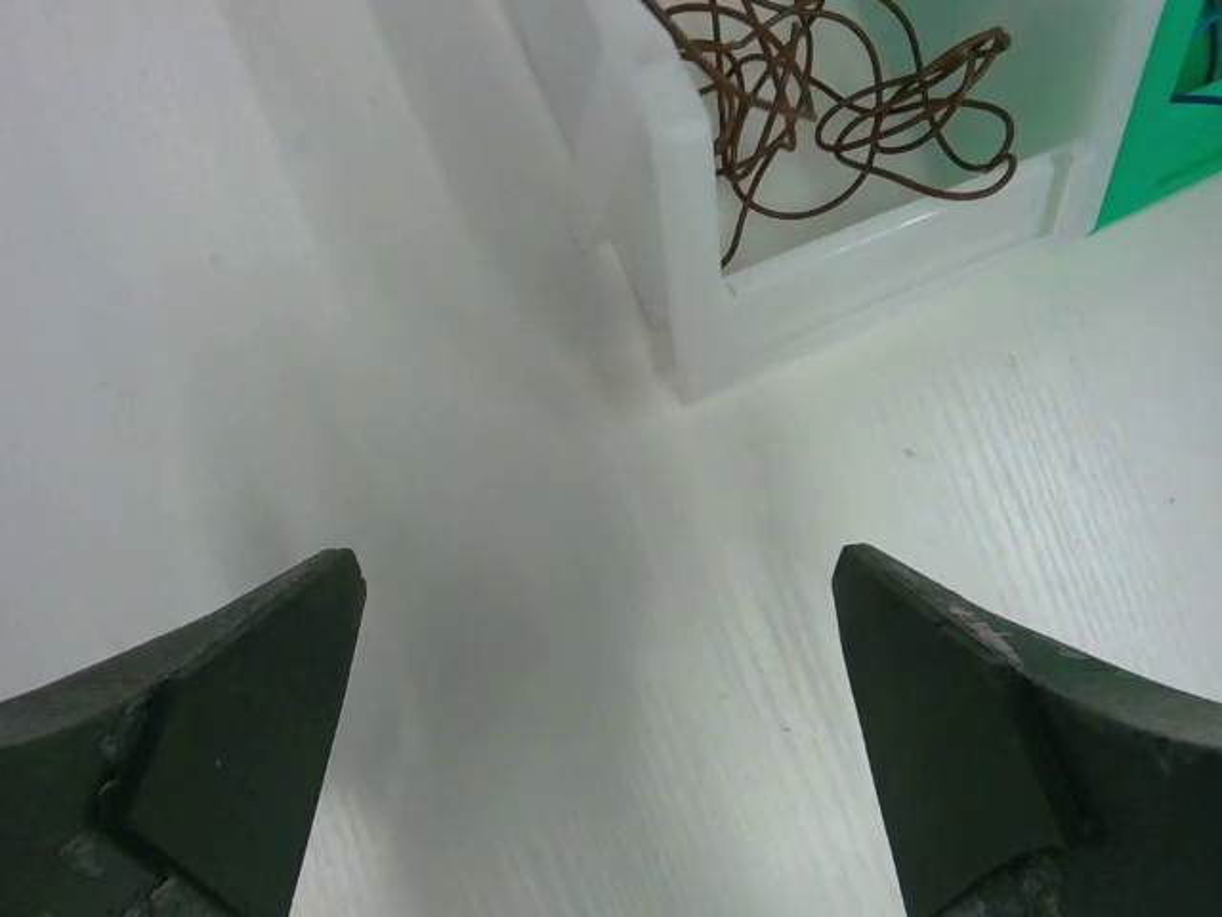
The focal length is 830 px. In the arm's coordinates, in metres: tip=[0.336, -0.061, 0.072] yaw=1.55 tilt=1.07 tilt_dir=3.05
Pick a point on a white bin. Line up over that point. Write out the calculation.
White bin: pixel (749, 314)
Going straight down, the gripper lands at: (571, 577)
Gap right in the image ≈ 0.036 m
Gap up in the image ≈ 0.056 m
Image right, in the arm's axes = (cos(yaw), sin(yaw)) = (cos(1.55), sin(1.55)) = (0.021, 1.000)
Image up, in the arm's axes = (-sin(yaw), cos(yaw)) = (-1.000, 0.021)
Move = gap right × image right + gap up × image up = 0.036 × (0.021, 1.000) + 0.056 × (-1.000, 0.021) = (-0.055, 0.037) m
Target = tip + move = (0.336, -0.061) + (-0.055, 0.037) = (0.281, -0.024) m
Distance to move = √((-0.055)² + 0.037²) = 0.066 m
Already lined up (within 0.02 m)? 0.066 ≥ 0.02, so no
